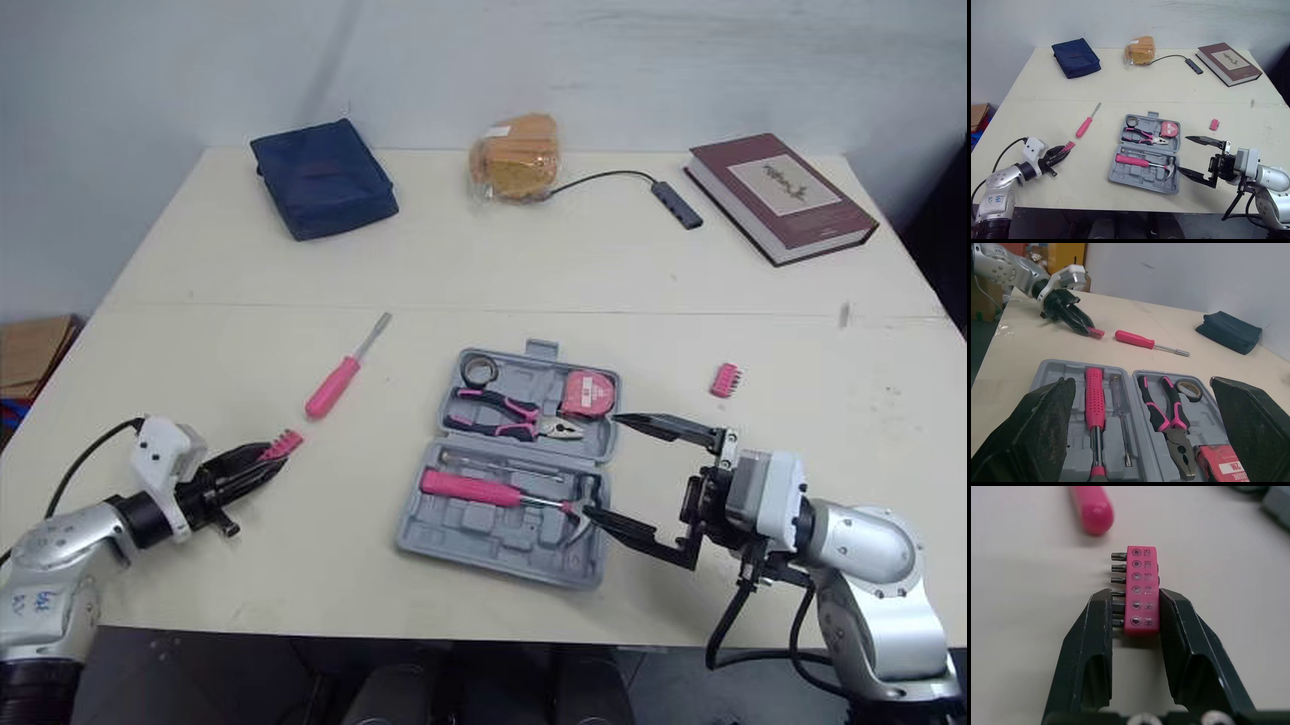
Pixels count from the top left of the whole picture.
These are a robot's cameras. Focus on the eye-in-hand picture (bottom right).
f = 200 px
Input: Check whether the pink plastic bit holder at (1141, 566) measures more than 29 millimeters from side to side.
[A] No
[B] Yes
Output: A
